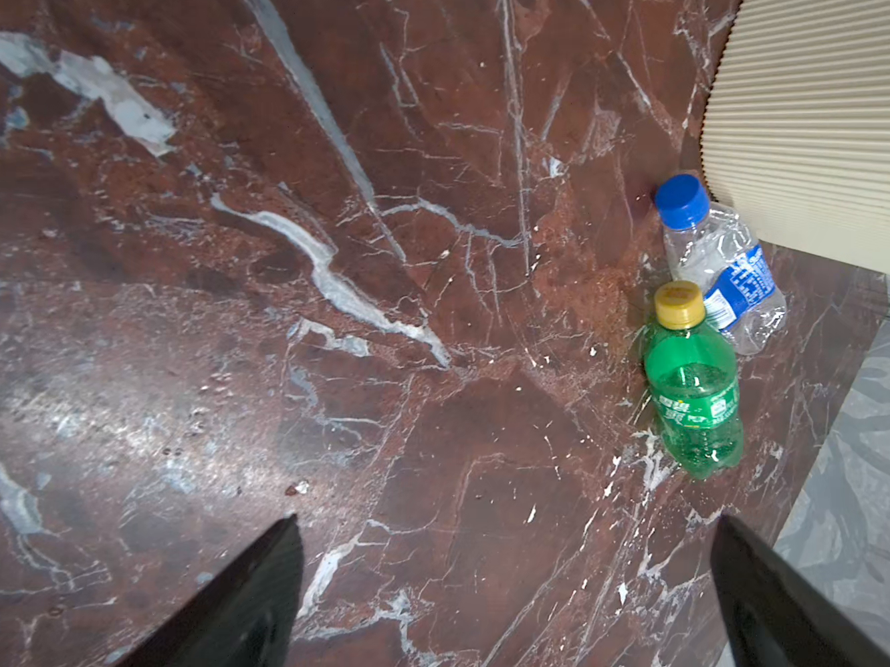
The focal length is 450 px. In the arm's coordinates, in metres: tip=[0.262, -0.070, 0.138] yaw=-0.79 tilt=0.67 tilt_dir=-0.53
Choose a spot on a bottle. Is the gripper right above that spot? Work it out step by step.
Bottle: pixel (711, 246)
Going straight down, the gripper lands at: (314, 338)
Gap right in the picture ≈ 0.253 m
Gap up in the picture ≈ 0.010 m
Picture right, in the arm's axes = (cos(yaw), sin(yaw)) = (cos(-0.79), sin(-0.79)) = (0.704, -0.710)
Picture up, in the arm's axes = (-sin(yaw), cos(yaw)) = (0.710, 0.704)
Move = gap right * picture right + gap up * picture up = 0.253 * (0.704, -0.710) + 0.010 * (0.710, 0.704) = (0.185, -0.173) m
New position = tip + move = (0.262, -0.070) + (0.185, -0.173) = (0.447, -0.243) m
Length of the move = sqrt(0.185^2 + (-0.173)^2) = 0.253 m
Lined up (within 0.02 m)? 0.253 >= 0.02, so no
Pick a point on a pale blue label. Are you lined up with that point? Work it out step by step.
Pale blue label: pixel (746, 285)
Going straight down, the gripper lands at: (314, 338)
Gap right in the picture ≈ 0.282 m
Gap up in the picture ≈ -0.019 m (measured parallel to the ground, though from here the point appears above the landing spot)
Picture right, in the arm's axes = (cos(yaw), sin(yaw)) = (cos(-0.79), sin(-0.79)) = (0.704, -0.710)
Picture up, in the arm's axes = (-sin(yaw), cos(yaw)) = (0.710, 0.704)
Move = gap right * picture right + gap up * picture up = 0.282 * (0.704, -0.710) + (-0.019) * (0.710, 0.704) = (0.185, -0.214) m
New position = tip + move = (0.262, -0.070) + (0.185, -0.214) = (0.447, -0.284) m
Length of the move = sqrt(0.185^2 + (-0.214)^2) = 0.283 m
Lined up (within 0.02 m)? 0.283 >= 0.02, so no
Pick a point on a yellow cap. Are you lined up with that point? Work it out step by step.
Yellow cap: pixel (679, 301)
Going straight down, the gripper lands at: (314, 338)
Gap right in the picture ≈ 0.212 m
Gap up in the picture ≈ -0.018 m (measured parallel to the ground, though from here the point appears above the landing spot)
Picture right, in the arm's axes = (cos(yaw), sin(yaw)) = (cos(-0.79), sin(-0.79)) = (0.704, -0.710)
Picture up, in the arm's axes = (-sin(yaw), cos(yaw)) = (0.710, 0.704)
Move = gap right * picture right + gap up * picture up = 0.212 * (0.704, -0.710) + (-0.018) * (0.710, 0.704) = (0.136, -0.163) m
New position = tip + move = (0.262, -0.070) + (0.136, -0.163) = (0.398, -0.233) m
Length of the move = sqrt(0.136^2 + (-0.163)^2) = 0.212 m
Lined up (within 0.02 m)? 0.212 >= 0.02, so no
